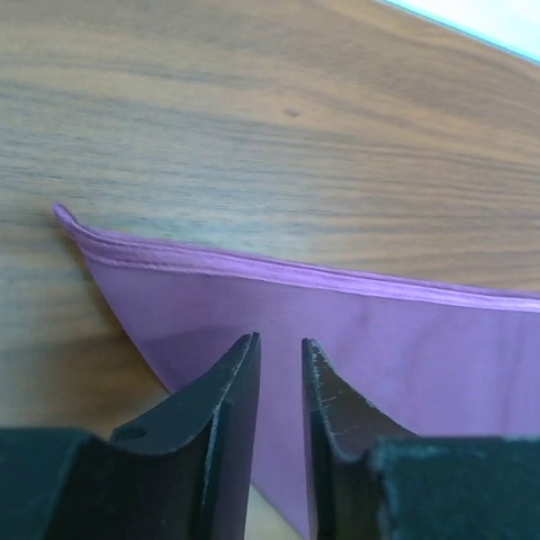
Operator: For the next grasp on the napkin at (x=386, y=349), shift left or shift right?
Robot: right
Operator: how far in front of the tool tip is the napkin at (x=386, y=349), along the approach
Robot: 3.2 cm
